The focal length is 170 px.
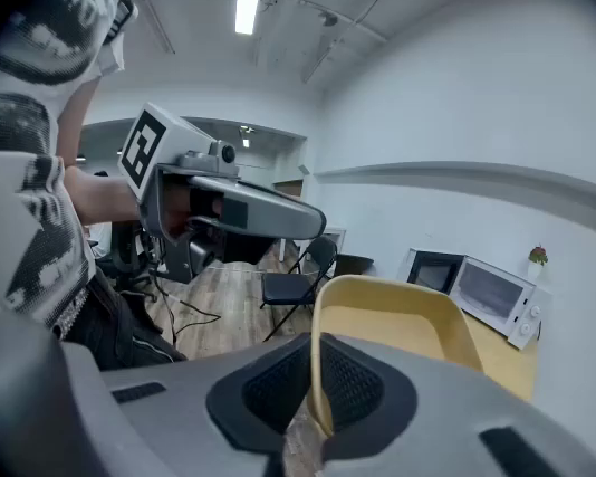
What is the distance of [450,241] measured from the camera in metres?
0.860

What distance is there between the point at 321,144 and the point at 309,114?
27.11 inches

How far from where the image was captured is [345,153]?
6.290 feet

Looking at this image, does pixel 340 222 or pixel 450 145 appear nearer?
pixel 450 145

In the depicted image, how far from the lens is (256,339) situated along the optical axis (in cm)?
115.9

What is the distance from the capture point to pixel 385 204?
1461 mm

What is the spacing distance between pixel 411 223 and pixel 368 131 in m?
1.068

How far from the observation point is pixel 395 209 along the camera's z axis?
1343 mm

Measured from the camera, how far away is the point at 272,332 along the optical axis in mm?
1117

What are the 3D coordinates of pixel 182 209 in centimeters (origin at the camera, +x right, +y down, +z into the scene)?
(-9.9, -2.6, 13.2)

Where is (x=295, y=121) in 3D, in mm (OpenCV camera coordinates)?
(-82, -2027, 2640)

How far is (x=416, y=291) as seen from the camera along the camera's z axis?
5.60 inches

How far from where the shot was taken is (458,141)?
68.1 cm

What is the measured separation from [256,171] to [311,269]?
3999 millimetres

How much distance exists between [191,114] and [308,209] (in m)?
3.268

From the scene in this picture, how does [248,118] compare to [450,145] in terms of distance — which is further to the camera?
[248,118]

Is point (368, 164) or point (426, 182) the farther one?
point (368, 164)

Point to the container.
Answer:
(394, 322)
